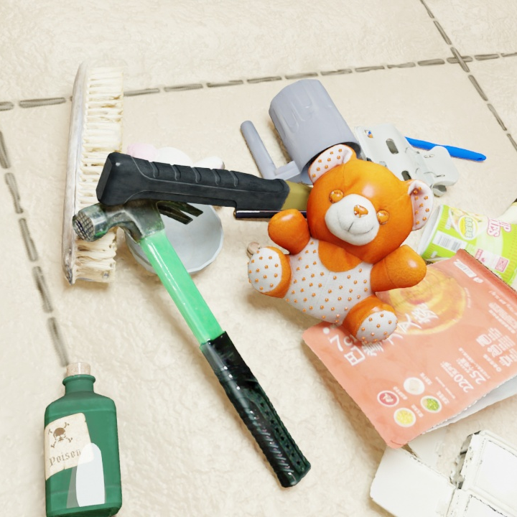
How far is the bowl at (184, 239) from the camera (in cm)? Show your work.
Opposite edges: (125, 239), (223, 239)
Actual size across the view ≈ 10.5 cm
Size in the image = 223 - 125 = 98 px
Focal length ≈ 660 px
Distance from the camera = focal length * actual size / size in the image = 660 * 10.5 / 98 = 70.7 cm
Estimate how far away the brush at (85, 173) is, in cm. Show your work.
Opposite edges: (98, 67), (88, 281)
Actual size across the view ≈ 22.8 cm
Size in the image = sqrt((98 - 88)^2 + (281 - 67)^2) = 214 px
Distance from the camera = focal length * actual size / size in the image = 660 * 22.8 / 214 = 70.3 cm
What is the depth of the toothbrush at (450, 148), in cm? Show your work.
Opposite edges: (405, 138), (485, 159)
Actual size across the view ≈ 11.5 cm
Size in the image = sqrt((485 - 405)^2 + (159 - 138)^2) = 83 px
Distance from the camera = focal length * actual size / size in the image = 660 * 11.5 / 83 = 91.4 cm
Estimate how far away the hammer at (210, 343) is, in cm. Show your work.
Opposite edges: (90, 205), (309, 472)
Actual size across the view ≈ 33.0 cm
Size in the image = sqrt((309 - 90)^2 + (472 - 205)^2) = 345 px
Distance from the camera = focal length * actual size / size in the image = 660 * 33.0 / 345 = 63.1 cm
